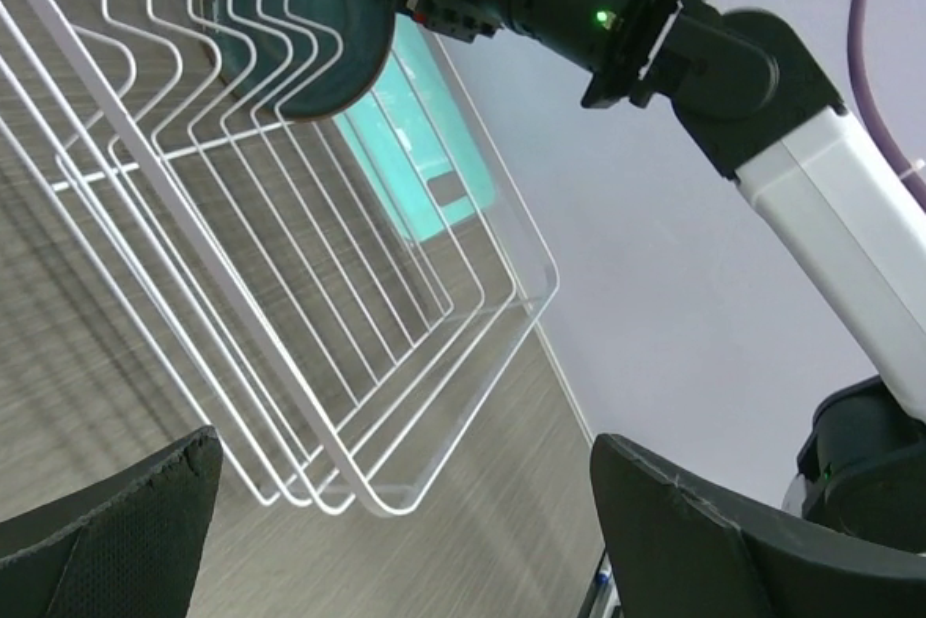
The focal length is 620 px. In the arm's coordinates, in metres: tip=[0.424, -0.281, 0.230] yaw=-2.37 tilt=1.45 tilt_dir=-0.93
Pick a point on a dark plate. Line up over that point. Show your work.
Dark plate: at (354, 13)
Where the gripper would land: (63, 561)
Offset right in the image ~ 0.048 m
Offset up in the image ~ 0.345 m
Image right, in the arm's axes = (cos(yaw), sin(yaw)) = (cos(-2.37), sin(-2.37)) = (-0.717, -0.697)
Image up, in the arm's axes = (-sin(yaw), cos(yaw)) = (0.697, -0.717)
Move = offset right * image right + offset up * image up = 0.048 * (-0.717, -0.697) + 0.345 * (0.697, -0.717) = (0.206, -0.281) m
Target = tip + move = (0.424, -0.281) + (0.206, -0.281) = (0.630, -0.562) m
Length of the move = sqrt(0.206**2 + (-0.281)**2) = 0.348 m
Lined up already (within 0.02 m)? 0.348 >= 0.02, so no
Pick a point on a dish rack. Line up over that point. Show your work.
Dish rack: at (345, 343)
Where the gripper would land: (63, 561)
Offset right in the image ~ 0.150 m
Offset up in the image ~ 0.179 m
Image right, in the arm's axes = (cos(yaw), sin(yaw)) = (cos(-2.37), sin(-2.37)) = (-0.717, -0.697)
Image up, in the arm's axes = (-sin(yaw), cos(yaw)) = (0.697, -0.717)
Move = offset right * image right + offset up * image up = 0.150 * (-0.717, -0.697) + 0.179 * (0.697, -0.717) = (0.017, -0.233) m
Target = tip + move = (0.424, -0.281) + (0.017, -0.233) = (0.441, -0.514) m
Length of the move = sqrt(0.017**2 + (-0.233)**2) = 0.234 m
Lined up already (within 0.02 m)? 0.234 >= 0.02, so no
